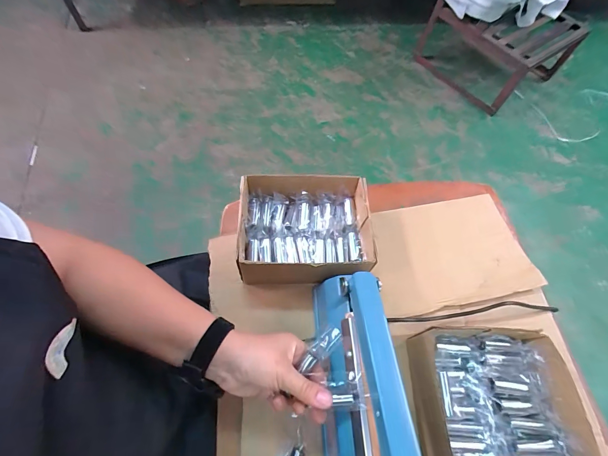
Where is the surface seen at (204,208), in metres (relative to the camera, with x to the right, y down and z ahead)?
(-0.370, -0.073, 1.144)

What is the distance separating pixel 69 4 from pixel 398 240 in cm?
221.1

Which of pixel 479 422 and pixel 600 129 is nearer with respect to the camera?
pixel 479 422

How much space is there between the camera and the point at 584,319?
3.610ft

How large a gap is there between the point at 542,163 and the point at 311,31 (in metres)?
1.319

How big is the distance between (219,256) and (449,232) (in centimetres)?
39.4

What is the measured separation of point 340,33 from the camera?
173.2 cm

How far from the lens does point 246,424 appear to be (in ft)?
1.274

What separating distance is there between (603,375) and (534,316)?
0.892 metres

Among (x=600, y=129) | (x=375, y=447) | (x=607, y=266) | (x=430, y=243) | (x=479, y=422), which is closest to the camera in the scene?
(x=375, y=447)

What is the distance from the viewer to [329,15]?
5.960 feet

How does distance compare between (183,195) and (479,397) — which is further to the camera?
(183,195)

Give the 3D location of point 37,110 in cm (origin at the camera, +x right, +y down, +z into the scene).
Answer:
(-119.1, -52.5, 137.0)

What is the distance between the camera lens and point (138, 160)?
1.237 meters

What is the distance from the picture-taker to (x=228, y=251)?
49.4cm

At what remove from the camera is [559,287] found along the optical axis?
3.769ft

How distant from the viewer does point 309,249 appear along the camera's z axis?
0.460 meters

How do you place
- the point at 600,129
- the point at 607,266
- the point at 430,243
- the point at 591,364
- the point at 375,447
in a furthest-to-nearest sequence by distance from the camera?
the point at 600,129 > the point at 607,266 > the point at 591,364 > the point at 430,243 > the point at 375,447

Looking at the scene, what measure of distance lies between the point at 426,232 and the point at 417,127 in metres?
1.050

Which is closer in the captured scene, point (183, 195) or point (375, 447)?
point (375, 447)

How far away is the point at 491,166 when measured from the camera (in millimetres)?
1337

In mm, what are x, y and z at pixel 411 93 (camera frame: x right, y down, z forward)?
(519, -652, 1483)

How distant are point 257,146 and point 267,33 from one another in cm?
73.5
